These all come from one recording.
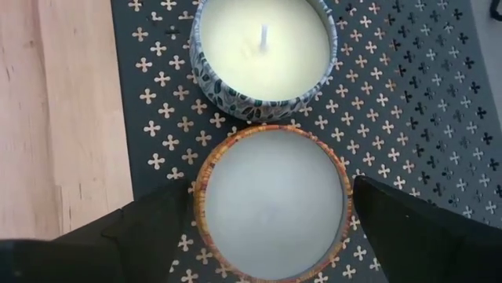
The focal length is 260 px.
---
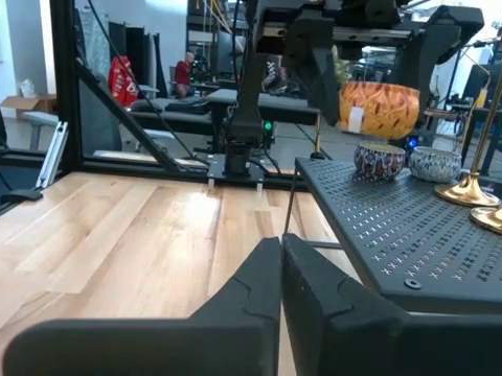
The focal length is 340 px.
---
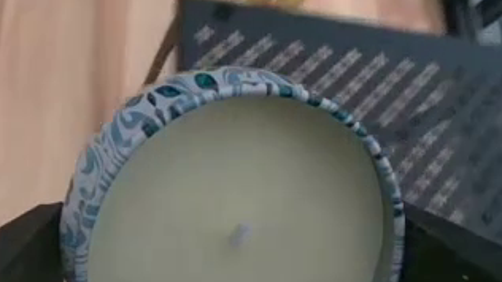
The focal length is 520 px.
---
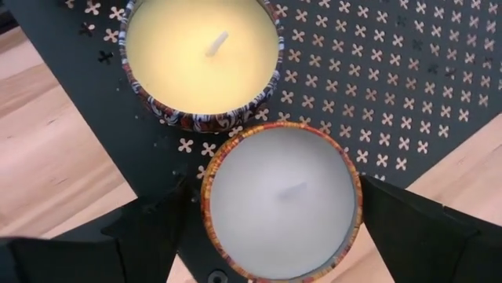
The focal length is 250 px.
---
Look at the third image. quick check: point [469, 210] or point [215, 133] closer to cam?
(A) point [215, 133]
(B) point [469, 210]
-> A
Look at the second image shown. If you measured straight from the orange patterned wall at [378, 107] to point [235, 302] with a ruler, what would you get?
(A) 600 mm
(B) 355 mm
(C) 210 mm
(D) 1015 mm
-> C
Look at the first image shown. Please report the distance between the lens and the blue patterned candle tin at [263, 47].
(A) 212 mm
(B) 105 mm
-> B
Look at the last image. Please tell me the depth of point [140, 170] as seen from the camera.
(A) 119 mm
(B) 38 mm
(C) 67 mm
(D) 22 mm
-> A
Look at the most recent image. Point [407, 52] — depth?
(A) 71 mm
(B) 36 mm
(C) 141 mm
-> C
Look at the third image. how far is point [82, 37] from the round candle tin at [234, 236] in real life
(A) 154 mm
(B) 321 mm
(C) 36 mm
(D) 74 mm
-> B
